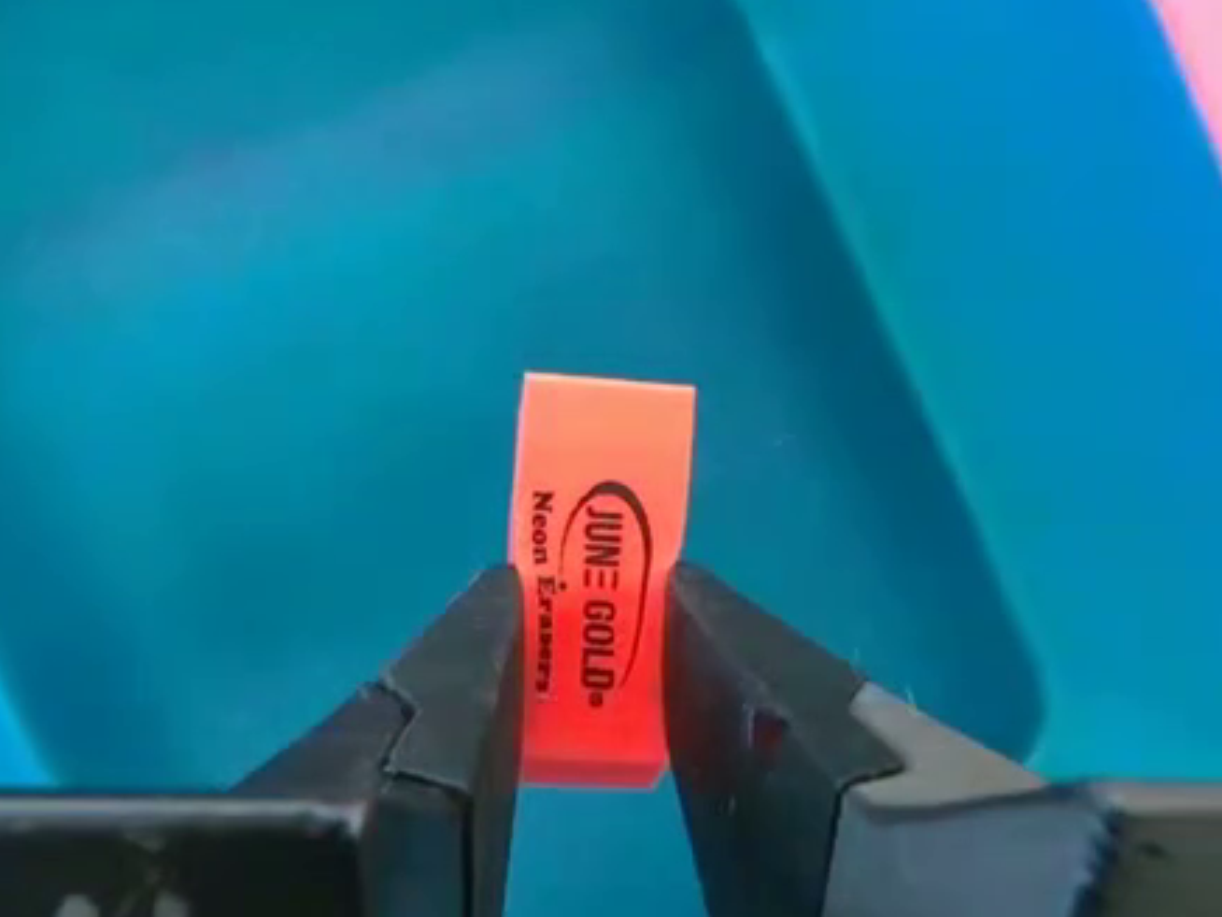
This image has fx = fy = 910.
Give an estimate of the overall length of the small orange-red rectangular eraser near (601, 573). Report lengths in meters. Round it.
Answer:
0.05 m.
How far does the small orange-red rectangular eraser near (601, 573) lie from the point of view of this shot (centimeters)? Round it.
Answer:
10 cm.
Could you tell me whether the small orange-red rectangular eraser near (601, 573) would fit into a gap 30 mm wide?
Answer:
Yes.
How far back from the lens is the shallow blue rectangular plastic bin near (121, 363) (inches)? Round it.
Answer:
6 in.
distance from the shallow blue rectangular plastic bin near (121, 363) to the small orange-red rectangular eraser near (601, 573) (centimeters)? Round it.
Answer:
10 cm.
